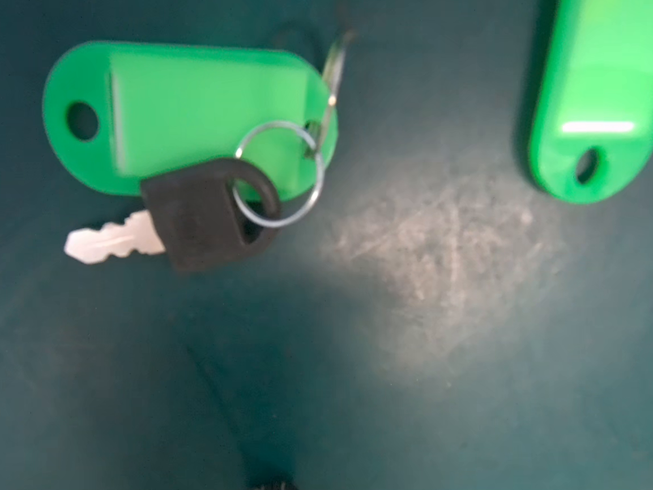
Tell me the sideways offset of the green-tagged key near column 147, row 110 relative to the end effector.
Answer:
0.8 in left
